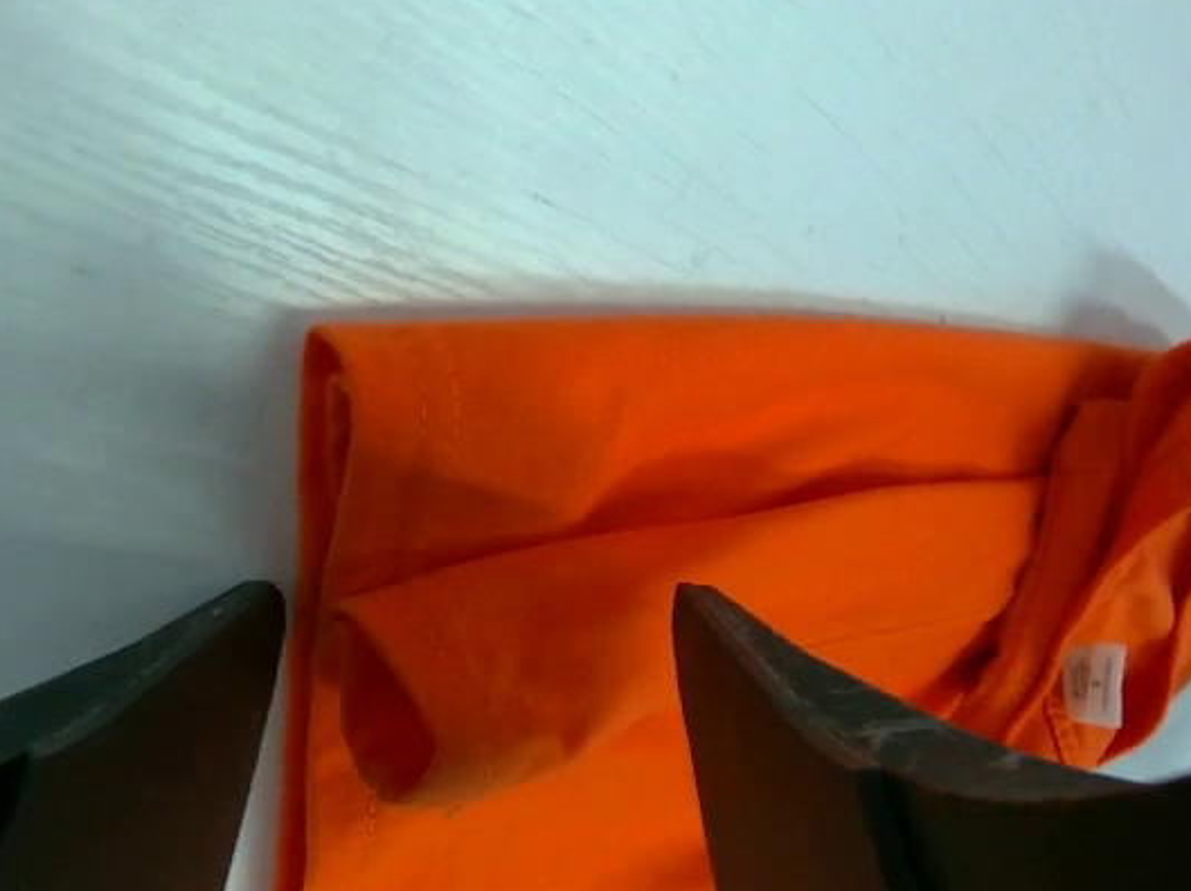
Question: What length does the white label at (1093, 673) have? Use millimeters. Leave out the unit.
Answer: 24

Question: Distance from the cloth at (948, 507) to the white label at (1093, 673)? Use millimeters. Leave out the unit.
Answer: 94

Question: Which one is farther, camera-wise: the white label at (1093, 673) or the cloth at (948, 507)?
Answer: white label

